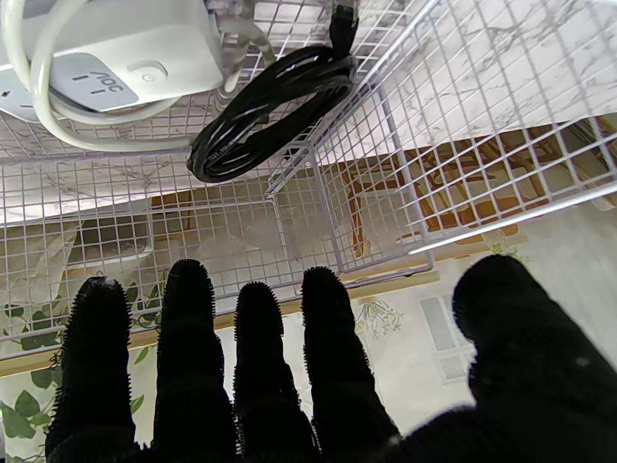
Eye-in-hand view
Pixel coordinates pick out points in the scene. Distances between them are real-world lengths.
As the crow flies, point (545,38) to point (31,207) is 57.8 centimeters.
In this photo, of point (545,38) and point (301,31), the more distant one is point (545,38).
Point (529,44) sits 33.4 centimeters from the camera.
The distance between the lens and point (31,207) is 40.7 centimeters.
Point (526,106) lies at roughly 47.7 centimeters from the camera.
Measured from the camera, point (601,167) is 89.4 centimeters away.
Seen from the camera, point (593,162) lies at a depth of 90.1 centimeters.
